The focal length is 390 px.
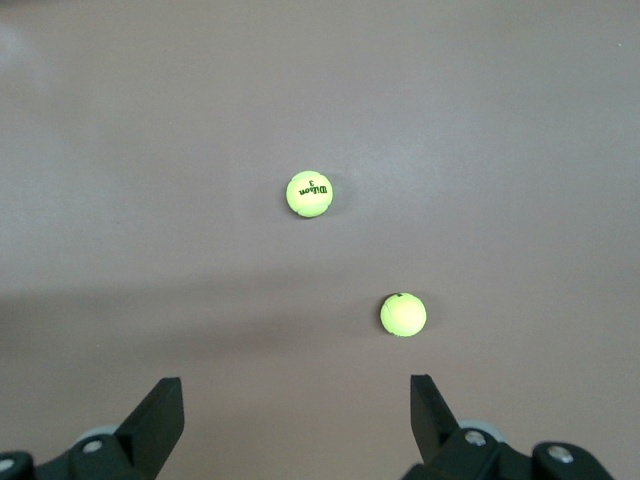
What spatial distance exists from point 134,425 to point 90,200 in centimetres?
59.9

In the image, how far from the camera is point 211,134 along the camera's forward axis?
0.61m

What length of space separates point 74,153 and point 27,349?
0.33 m

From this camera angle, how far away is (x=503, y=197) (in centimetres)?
61.7

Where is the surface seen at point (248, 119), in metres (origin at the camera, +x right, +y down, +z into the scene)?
(-0.116, -0.191, 0.605)

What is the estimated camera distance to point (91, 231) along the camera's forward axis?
2.018 ft

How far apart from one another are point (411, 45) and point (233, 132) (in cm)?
30.8

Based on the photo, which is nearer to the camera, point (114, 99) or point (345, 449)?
point (114, 99)

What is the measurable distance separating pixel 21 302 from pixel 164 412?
2.153 ft

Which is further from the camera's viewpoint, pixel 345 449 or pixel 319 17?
pixel 345 449

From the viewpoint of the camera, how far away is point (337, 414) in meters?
0.65

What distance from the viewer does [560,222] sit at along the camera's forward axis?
620mm

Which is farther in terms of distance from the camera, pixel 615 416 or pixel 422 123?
pixel 615 416

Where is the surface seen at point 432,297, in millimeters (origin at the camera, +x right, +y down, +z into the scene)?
(179, 91, 630)

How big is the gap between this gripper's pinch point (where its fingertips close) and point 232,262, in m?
0.48

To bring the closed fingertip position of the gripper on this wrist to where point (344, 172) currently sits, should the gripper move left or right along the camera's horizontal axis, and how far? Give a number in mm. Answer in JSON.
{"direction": "right", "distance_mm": 46}

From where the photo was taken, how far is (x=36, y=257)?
0.62m

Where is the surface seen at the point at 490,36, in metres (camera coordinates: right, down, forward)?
(0.262, -0.320, 0.597)

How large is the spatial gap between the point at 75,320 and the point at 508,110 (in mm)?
774

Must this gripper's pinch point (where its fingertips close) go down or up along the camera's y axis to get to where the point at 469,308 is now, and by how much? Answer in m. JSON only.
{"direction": "down", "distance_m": 0.050}

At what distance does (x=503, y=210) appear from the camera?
619 mm

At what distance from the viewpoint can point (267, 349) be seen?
0.63m

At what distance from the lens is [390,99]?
1.981 feet

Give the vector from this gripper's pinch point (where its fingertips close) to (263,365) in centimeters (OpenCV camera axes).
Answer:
(-8.6, 14.4, 47.2)

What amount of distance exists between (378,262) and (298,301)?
14.4 cm
